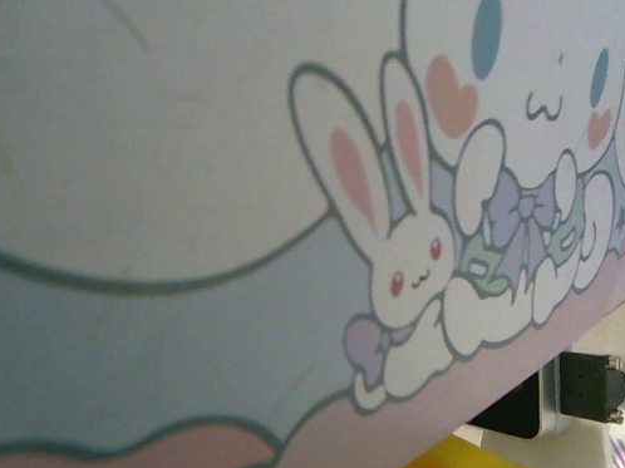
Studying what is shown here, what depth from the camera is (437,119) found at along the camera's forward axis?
0.059 meters

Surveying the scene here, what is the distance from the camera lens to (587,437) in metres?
0.172

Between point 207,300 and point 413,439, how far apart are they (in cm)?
3.8

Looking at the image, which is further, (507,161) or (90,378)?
(507,161)

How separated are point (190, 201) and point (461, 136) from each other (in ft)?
0.117

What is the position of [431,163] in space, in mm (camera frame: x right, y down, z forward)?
(14, -8, 59)

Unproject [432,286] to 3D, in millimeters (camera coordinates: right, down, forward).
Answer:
(15, 7, 63)

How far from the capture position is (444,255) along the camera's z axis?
0.208ft

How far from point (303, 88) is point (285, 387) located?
0.098ft

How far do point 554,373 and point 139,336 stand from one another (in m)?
0.176

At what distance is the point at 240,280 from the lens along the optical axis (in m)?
0.046

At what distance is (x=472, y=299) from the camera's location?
68 mm

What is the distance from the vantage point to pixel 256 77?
4.5cm

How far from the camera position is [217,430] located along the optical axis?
46 mm

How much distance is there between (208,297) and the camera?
0.044m

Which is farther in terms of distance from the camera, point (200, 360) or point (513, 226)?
point (513, 226)

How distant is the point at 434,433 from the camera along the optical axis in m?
0.069

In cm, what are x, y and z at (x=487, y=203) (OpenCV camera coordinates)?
(2.3, -0.4, 6.6)

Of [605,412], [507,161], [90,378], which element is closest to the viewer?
[90,378]

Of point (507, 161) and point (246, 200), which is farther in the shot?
point (507, 161)

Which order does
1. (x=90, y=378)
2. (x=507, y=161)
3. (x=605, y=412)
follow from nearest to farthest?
(x=90, y=378) → (x=507, y=161) → (x=605, y=412)
